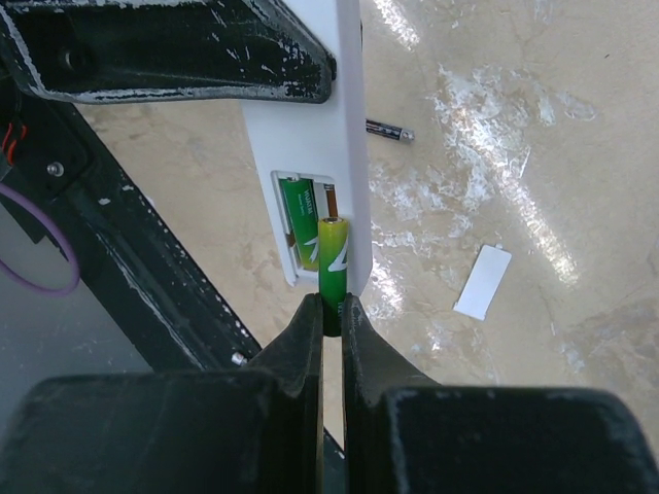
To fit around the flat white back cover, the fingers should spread 24 mm.
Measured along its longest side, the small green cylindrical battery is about 41 mm.
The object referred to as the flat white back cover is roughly 63 mm long.
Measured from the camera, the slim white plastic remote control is 129 mm away.
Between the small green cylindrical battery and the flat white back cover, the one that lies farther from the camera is the flat white back cover.
